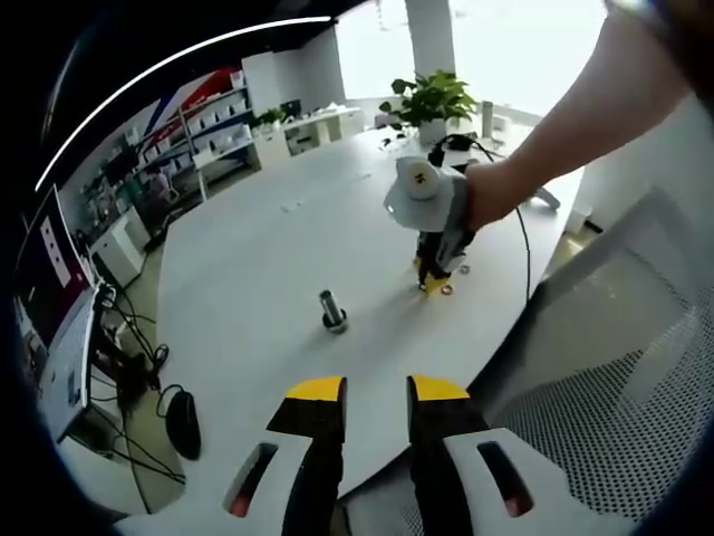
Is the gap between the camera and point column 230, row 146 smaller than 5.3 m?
yes
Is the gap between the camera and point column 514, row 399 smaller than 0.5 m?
yes
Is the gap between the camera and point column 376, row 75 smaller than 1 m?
no
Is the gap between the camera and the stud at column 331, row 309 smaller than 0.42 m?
yes
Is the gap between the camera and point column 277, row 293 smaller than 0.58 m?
yes
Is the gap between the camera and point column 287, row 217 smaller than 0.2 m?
no
